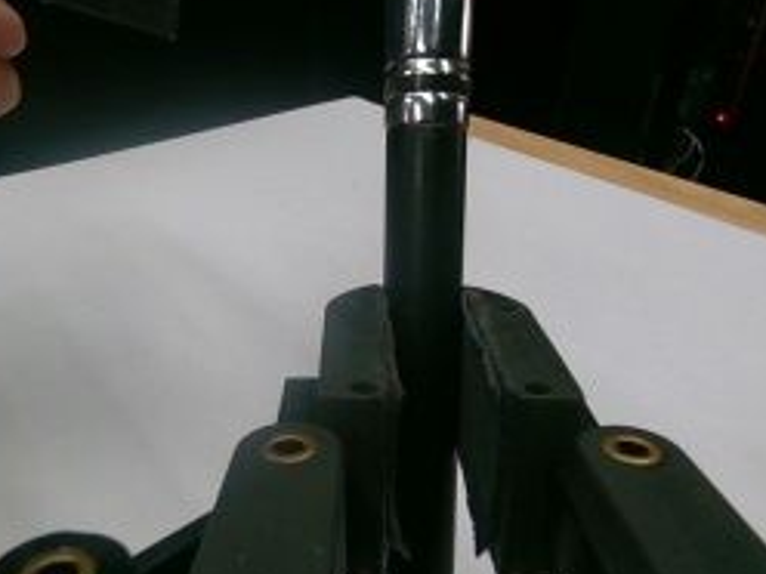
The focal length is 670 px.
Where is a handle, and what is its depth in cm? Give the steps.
Position in the image: (421, 415)
Opposite edges: (383, 282), (460, 284)
Span in the image = sqrt((460 - 383)^2 + (284 - 282)^2) = 77 px
Actual span: about 1.0 cm
Distance = focal length * actual span / span in the image = 670 * 1.0 / 77 = 8.7 cm
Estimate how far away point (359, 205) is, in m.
0.413
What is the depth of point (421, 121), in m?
0.082
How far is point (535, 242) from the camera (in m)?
0.374
